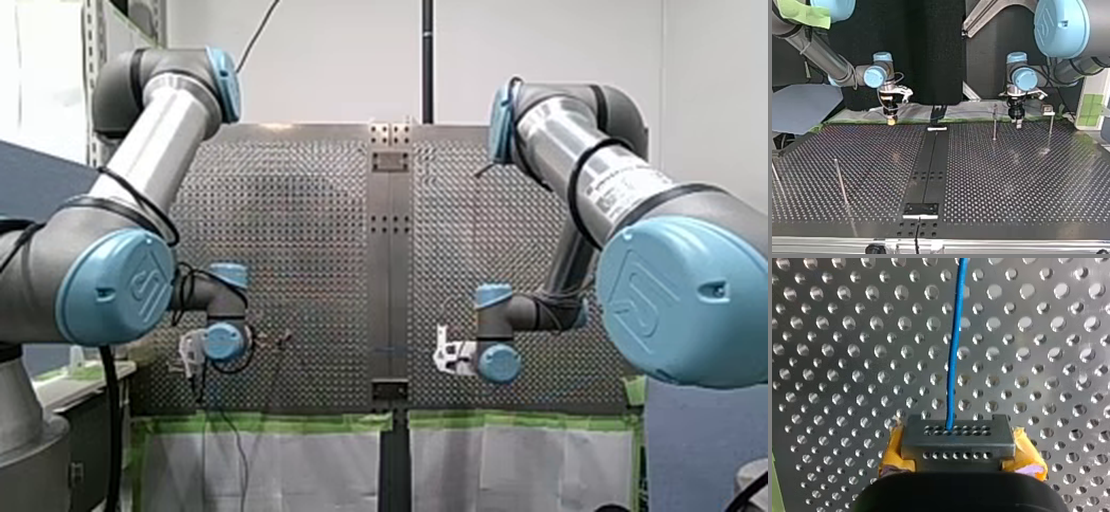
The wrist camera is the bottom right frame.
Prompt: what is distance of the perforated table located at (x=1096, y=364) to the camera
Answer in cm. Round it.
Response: Approximately 20 cm.

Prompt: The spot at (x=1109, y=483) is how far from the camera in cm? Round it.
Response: About 24 cm.

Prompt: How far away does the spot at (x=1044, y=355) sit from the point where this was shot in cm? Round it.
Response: 21 cm from the camera.

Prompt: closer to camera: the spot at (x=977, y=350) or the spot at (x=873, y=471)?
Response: The spot at (x=977, y=350), by the look of it.

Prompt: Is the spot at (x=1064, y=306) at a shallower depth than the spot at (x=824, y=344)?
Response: yes

